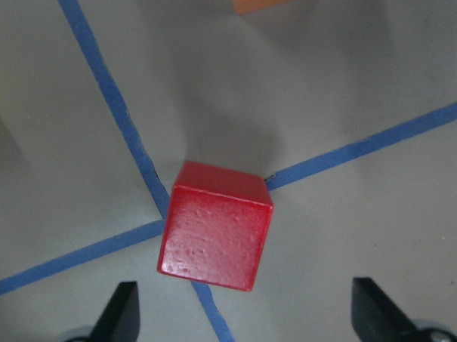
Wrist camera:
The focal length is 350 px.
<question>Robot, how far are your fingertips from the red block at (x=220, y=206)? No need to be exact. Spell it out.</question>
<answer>four centimetres</answer>
